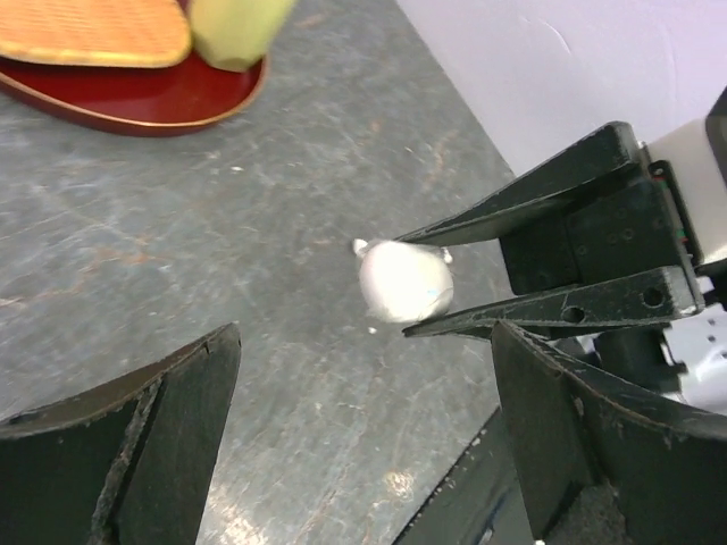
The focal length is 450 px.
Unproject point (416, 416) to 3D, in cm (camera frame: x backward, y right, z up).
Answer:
(-42.6, 4.4, -13.6)

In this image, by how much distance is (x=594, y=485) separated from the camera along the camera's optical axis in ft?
0.26

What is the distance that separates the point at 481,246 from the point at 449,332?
40.5 cm

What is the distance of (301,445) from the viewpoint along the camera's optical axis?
348mm

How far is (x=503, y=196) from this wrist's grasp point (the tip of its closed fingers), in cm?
11.1

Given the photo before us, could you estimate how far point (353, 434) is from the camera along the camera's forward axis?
37.9cm

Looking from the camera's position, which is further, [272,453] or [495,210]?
[272,453]

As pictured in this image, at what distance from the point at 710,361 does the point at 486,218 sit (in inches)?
14.14

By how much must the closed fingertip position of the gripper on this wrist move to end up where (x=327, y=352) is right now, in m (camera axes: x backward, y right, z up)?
(-0.250, -0.036, -0.052)

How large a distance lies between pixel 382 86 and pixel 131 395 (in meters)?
0.63

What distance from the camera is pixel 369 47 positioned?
66.4 cm

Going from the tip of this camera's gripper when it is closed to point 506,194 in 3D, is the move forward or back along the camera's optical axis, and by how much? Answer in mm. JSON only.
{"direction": "forward", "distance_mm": 68}

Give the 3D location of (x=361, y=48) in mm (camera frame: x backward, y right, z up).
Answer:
(-649, -12, 332)

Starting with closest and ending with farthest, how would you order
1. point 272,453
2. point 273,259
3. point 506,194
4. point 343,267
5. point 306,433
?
point 506,194
point 272,453
point 306,433
point 273,259
point 343,267

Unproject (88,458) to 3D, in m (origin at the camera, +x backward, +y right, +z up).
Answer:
(-0.068, -0.044, -0.029)

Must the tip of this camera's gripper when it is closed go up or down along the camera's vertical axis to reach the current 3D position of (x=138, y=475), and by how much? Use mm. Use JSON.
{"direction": "down", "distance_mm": 19}

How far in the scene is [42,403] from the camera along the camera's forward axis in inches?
10.48

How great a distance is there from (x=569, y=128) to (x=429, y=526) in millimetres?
629

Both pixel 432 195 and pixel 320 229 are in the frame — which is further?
pixel 432 195

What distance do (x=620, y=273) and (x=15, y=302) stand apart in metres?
0.35

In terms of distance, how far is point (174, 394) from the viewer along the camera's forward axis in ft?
0.32

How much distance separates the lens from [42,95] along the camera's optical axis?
0.32m

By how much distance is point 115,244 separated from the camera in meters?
0.33

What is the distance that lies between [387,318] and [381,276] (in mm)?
22

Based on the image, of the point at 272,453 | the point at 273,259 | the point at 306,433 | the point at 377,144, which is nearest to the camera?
the point at 272,453

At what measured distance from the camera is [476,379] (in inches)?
19.47

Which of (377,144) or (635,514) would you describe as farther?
(377,144)
